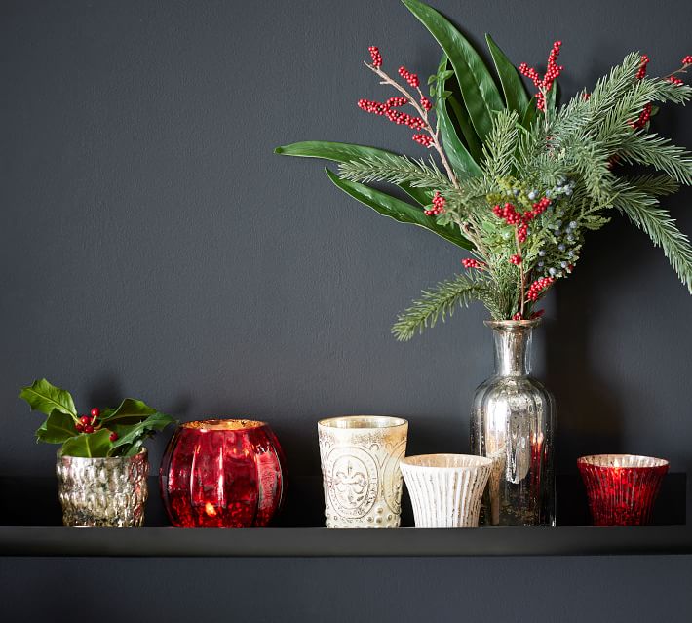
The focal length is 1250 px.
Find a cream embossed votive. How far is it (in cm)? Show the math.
Location: (362, 470)
Edge pixels: (362, 526), (363, 415)
Apparent size = sqrt((363 - 362)^2 + (526 - 415)^2) = 111 px
True size: about 9.2 cm
Depth = focal length * true size / apparent size = 1250 * 9.2 / 111 = 103.6 cm
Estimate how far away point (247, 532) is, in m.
0.999
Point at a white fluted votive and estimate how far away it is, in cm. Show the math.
Location: (445, 488)
Edge pixels: (406, 486), (483, 489)
Apparent size = sqrt((483 - 406)^2 + (489 - 486)^2) = 77 px
True size: about 6.2 cm
Depth = focal length * true size / apparent size = 1250 * 6.2 / 77 = 100.6 cm
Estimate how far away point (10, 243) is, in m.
1.137
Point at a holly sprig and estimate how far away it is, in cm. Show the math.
Location: (92, 425)
Edge pixels: (19, 396), (172, 423)
Apparent size = sqrt((172 - 19)^2 + (423 - 396)^2) = 155 px
True size: about 13.2 cm
Depth = focal length * true size / apparent size = 1250 * 13.2 / 155 = 106.5 cm
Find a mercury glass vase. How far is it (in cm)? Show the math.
Location: (516, 433)
Edge pixels: (508, 320), (521, 525)
Apparent size = sqrt((521 - 508)^2 + (525 - 320)^2) = 205 px
True size: about 17.1 cm
Depth = focal length * true size / apparent size = 1250 * 17.1 / 205 = 104.3 cm
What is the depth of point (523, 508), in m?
1.031
